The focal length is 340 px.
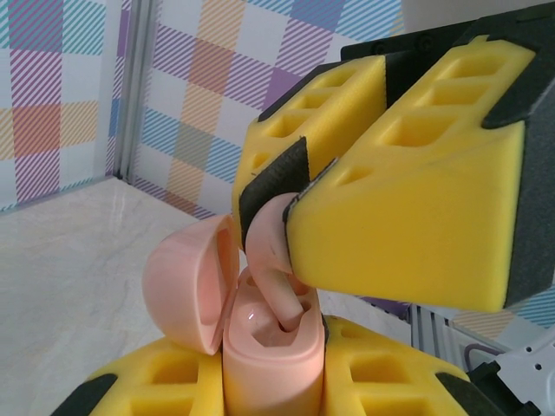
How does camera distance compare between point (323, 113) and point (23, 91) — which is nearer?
point (323, 113)

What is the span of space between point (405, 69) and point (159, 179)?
2.627 feet

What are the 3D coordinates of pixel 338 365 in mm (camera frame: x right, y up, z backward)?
(12, -29, -62)

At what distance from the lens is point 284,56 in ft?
2.10

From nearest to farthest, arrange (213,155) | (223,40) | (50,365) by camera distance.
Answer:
(50,365)
(223,40)
(213,155)

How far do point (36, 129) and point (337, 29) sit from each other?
55.8cm

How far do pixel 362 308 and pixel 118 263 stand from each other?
444 millimetres

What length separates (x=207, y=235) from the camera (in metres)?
0.07

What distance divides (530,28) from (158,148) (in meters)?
0.81

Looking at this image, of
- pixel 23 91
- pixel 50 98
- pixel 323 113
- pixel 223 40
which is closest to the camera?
pixel 323 113

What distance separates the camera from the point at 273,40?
636 mm

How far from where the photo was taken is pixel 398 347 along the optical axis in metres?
0.07

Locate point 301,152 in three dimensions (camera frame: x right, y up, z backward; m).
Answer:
(0.007, 0.013, -0.077)

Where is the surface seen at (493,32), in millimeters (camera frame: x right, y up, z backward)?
(50, 40, -76)

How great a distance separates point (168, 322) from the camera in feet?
0.20

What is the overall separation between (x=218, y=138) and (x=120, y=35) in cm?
27.8

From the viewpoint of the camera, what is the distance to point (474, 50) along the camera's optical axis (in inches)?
2.89

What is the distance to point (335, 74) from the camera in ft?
0.33

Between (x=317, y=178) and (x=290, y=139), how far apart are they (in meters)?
0.02

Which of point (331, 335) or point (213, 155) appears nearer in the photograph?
point (331, 335)

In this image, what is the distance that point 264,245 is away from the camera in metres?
0.06

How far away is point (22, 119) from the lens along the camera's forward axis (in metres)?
0.56

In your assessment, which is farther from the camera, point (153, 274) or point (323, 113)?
point (323, 113)
